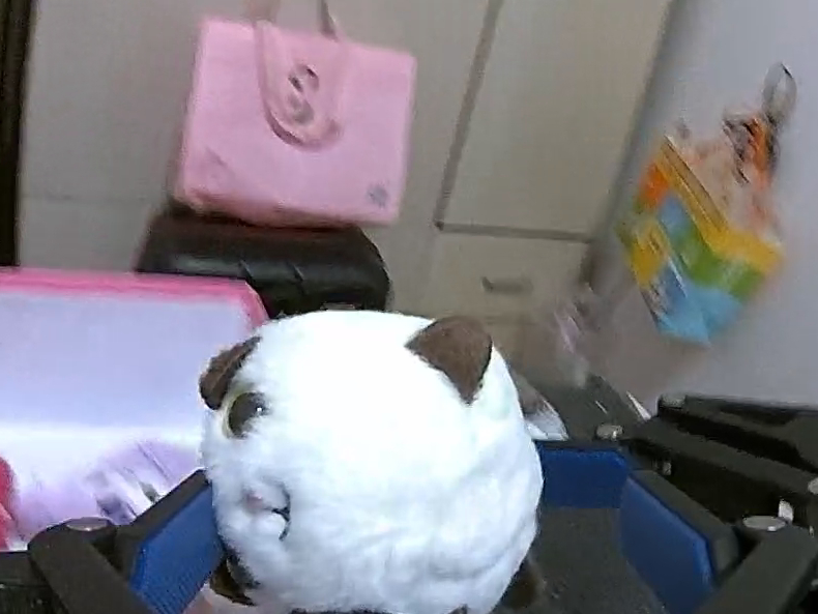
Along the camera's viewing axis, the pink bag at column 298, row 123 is 1040 mm out.
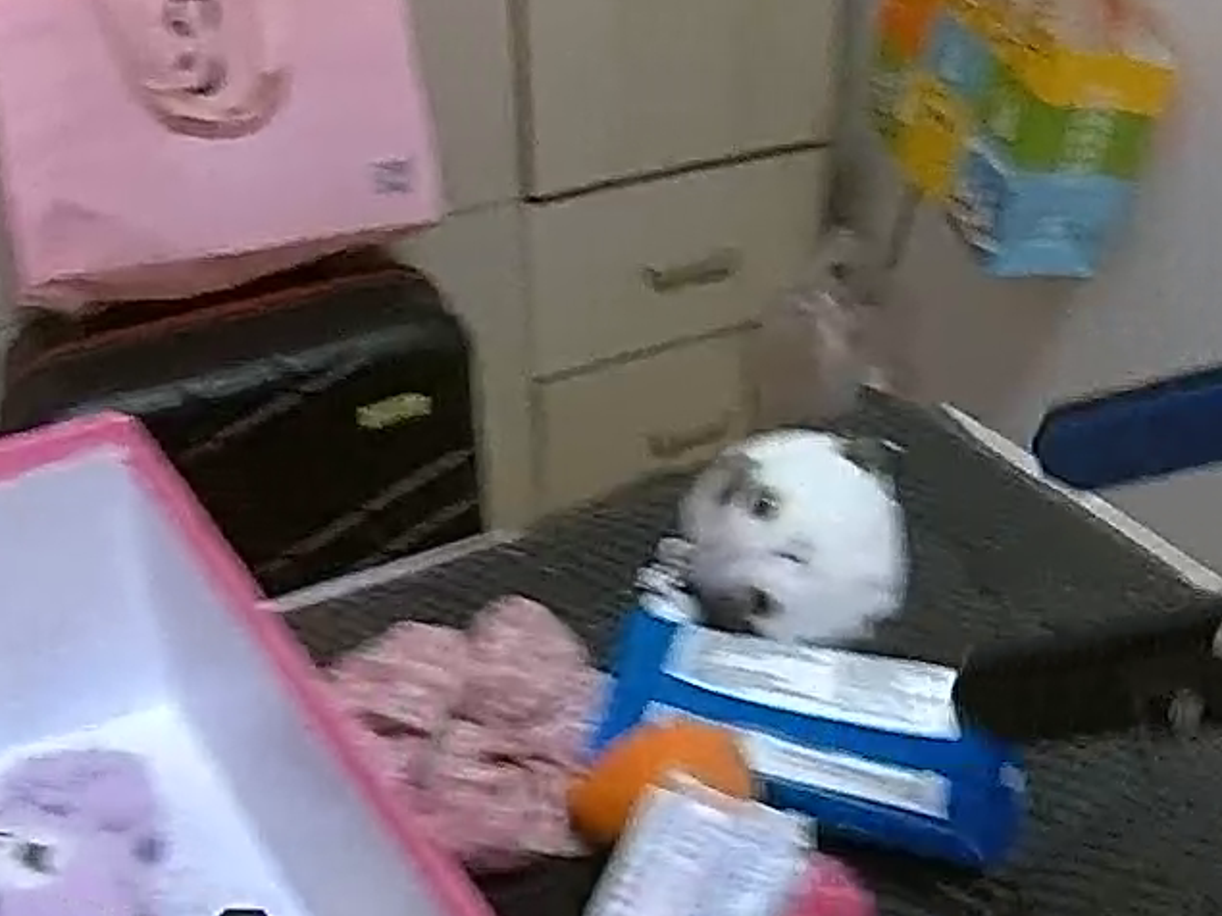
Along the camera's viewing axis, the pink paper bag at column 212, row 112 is 960 mm out.
